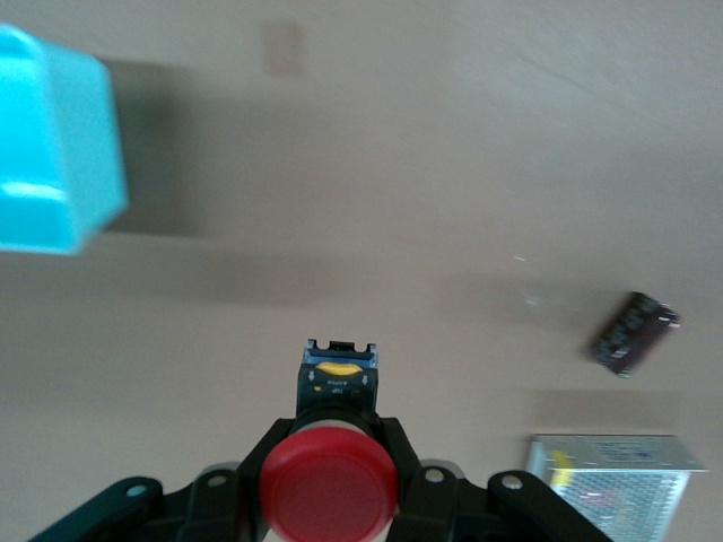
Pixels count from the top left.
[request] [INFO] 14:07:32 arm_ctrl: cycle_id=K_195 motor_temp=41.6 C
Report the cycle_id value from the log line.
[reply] K_195
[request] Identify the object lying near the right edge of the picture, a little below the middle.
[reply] It is a dark cylindrical component that looks like an electrolytic capacitor.
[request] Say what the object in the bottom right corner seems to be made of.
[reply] Metal, with a perforated side
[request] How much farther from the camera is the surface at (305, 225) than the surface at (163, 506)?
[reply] ~20.0 centimeters
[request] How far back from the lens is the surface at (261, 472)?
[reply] ~12.0 centimeters
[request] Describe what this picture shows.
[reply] A gripper with a round red part and a dark blue-grey item at its centre is seen over a pale surface, with a blue container at the upper left, a dark cylinder at the right and a perforated metal box at the lower right.
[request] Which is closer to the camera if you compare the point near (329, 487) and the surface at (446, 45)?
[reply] the point near (329, 487)
